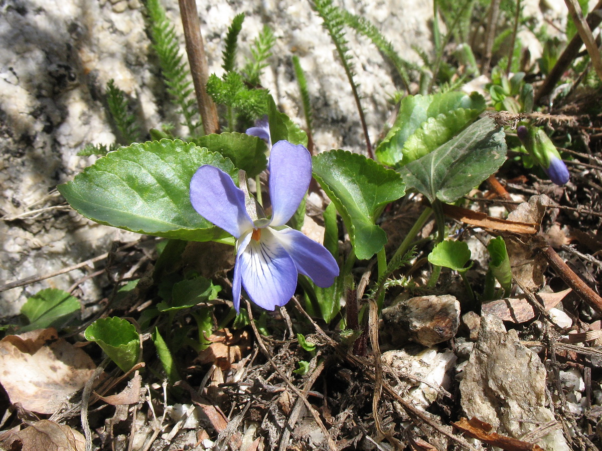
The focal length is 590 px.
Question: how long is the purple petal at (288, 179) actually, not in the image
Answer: 1.1 cm

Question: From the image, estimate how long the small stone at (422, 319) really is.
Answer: 1.2 cm

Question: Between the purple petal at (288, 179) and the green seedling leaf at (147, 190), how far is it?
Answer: 2.3 cm

